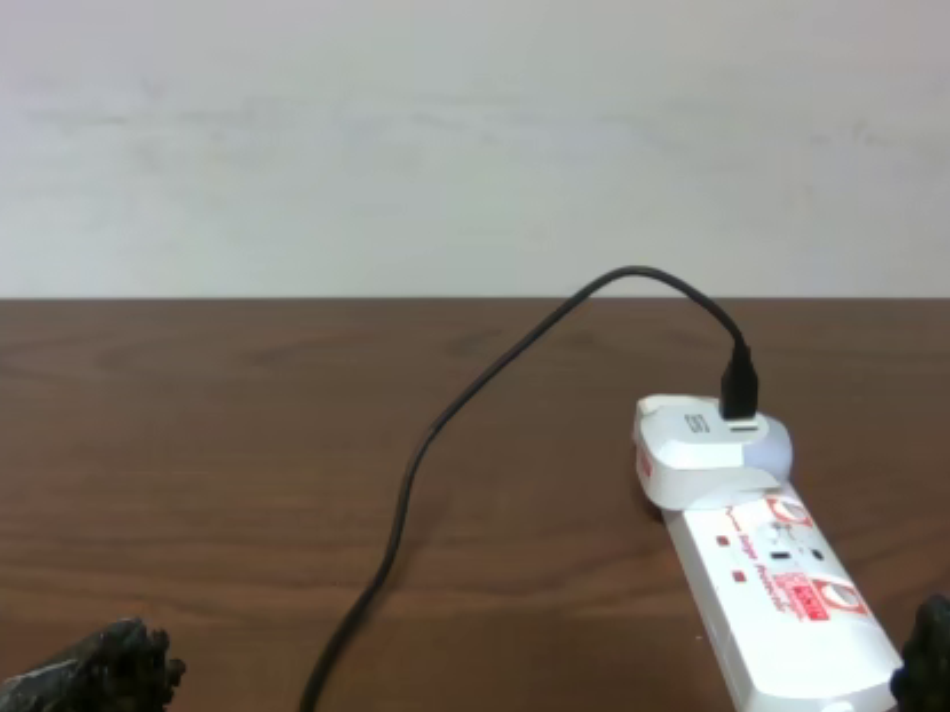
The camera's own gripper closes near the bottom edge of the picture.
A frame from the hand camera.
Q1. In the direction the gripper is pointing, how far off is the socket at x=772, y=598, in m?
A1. 0.166 metres

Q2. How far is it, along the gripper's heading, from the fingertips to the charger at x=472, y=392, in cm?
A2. 35.0 centimetres

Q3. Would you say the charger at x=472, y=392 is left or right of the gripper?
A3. left

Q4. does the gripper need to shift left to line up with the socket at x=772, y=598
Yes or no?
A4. no

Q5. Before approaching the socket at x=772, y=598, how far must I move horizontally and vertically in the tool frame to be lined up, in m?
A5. 0.103 metres right, then 0.120 metres down

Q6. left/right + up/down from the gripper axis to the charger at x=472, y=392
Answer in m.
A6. 0.027 metres left, then 0.111 metres down

